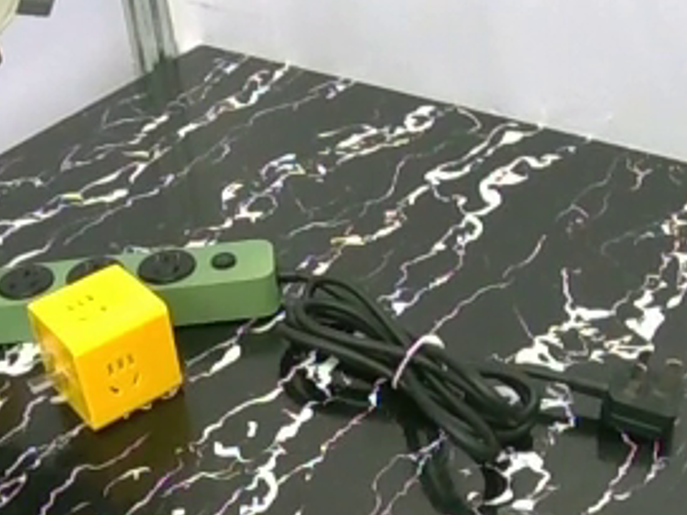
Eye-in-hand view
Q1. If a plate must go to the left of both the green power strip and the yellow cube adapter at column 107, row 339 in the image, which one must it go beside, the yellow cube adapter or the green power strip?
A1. The yellow cube adapter

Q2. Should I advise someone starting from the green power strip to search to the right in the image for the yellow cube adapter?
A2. No

